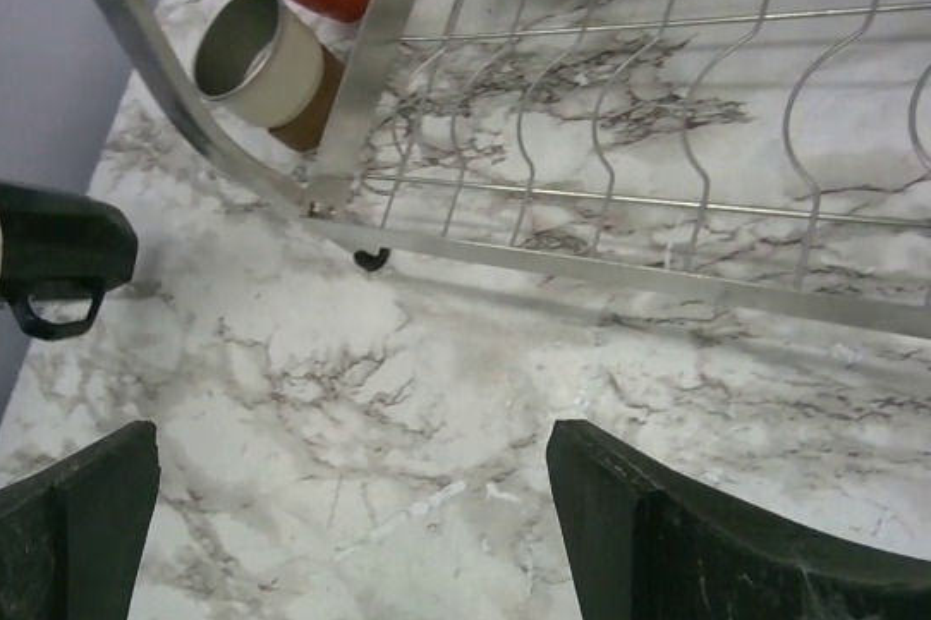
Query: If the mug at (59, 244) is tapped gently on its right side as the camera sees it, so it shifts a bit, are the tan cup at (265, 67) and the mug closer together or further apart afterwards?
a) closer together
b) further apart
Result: b
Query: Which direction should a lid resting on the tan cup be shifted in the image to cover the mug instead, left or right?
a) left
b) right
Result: a
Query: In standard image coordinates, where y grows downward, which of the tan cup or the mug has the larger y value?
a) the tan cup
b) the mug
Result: b
